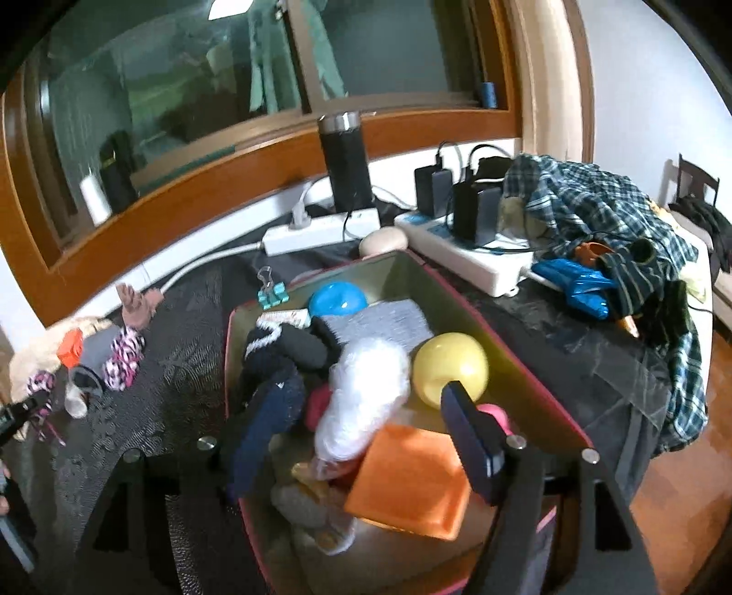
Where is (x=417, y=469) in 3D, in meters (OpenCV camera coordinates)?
(0.028, 0.076, 0.119)

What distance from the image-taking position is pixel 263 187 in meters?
0.520

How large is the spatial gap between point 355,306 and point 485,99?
3.406ft

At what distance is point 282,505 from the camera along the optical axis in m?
0.125

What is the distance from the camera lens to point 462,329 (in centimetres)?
20.2

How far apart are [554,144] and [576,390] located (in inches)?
42.72

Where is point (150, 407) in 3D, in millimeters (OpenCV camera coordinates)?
(-229, 104, 233)

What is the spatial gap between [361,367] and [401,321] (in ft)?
0.196

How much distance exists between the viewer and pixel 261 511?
12.6 centimetres

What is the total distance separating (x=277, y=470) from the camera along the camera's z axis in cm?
17.6

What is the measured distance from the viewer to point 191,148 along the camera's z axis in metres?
0.472

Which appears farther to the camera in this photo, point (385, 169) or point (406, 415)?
point (385, 169)

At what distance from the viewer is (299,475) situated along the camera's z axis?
0.133 m

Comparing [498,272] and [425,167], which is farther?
[425,167]

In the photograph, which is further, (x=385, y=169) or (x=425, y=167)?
(x=385, y=169)

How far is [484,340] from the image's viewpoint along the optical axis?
0.176m

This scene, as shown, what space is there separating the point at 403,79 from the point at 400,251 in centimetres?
78.1

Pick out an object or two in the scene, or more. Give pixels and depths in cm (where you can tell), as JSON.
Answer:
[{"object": "yellow ball", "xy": [451, 366], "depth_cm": 16.7}, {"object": "teal binder clip", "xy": [273, 293], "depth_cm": 24.6}, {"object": "plaid shirt", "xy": [595, 206]}, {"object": "blue ball", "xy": [336, 298], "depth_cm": 23.3}, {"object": "black tumbler", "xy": [346, 160], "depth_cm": 38.6}, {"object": "orange tray", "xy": [412, 481], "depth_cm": 11.5}]
